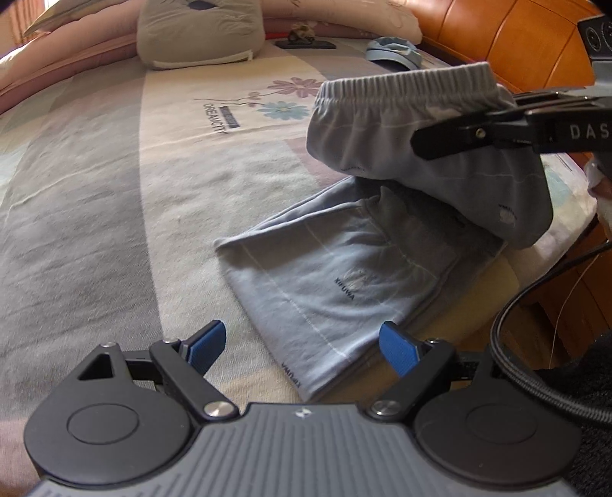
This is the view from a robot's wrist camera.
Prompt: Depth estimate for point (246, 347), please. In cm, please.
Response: 18.1 centimetres or so.

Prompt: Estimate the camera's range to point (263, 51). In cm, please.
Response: It's 56.7 centimetres away.

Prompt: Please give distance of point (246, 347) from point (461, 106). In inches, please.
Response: About 7.6 inches, straight-line.

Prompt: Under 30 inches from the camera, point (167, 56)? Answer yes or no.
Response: Yes.

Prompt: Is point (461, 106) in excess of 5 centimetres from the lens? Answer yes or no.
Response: Yes.

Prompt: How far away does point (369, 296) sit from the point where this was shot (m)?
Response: 0.206 metres.

